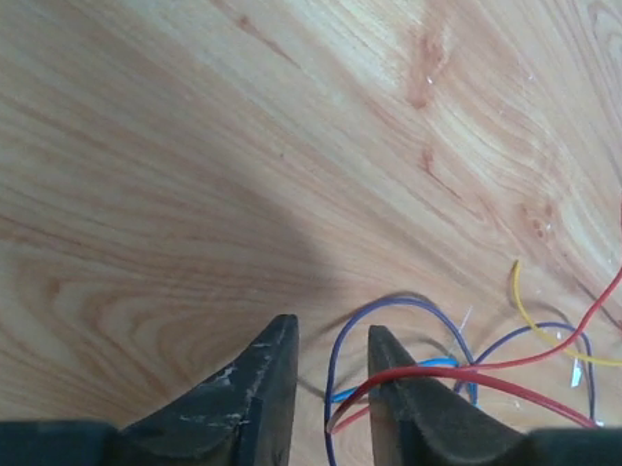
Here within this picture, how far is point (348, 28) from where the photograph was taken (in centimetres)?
16.4

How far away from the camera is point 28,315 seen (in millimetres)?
118

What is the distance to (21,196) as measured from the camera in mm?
116

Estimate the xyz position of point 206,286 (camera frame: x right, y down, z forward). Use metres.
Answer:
(-0.027, 0.014, 0.141)

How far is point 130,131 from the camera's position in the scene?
12.9 cm

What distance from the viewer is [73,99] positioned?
12.2cm

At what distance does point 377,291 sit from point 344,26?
8.2 centimetres

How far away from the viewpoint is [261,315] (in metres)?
0.151

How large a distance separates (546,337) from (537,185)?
0.068 meters

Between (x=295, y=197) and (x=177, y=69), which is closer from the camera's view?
(x=177, y=69)

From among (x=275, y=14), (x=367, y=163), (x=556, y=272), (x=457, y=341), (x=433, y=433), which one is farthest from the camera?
(x=556, y=272)

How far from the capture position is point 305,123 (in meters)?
0.156

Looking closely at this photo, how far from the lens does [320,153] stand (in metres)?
0.160

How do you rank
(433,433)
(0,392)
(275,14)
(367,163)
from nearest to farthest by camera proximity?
(433,433) → (0,392) → (275,14) → (367,163)

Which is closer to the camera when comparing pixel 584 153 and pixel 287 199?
pixel 287 199

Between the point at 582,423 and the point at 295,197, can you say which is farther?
the point at 582,423

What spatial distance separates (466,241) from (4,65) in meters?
0.153

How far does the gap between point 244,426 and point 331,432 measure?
0.097m

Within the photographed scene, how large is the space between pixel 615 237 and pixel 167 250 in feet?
0.758

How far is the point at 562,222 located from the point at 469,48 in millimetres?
92

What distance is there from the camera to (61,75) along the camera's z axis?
0.394 ft

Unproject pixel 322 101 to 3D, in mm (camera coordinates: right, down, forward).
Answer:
(3, -38, 159)

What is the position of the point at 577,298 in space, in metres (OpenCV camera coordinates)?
(0.126, 0.031, 0.248)
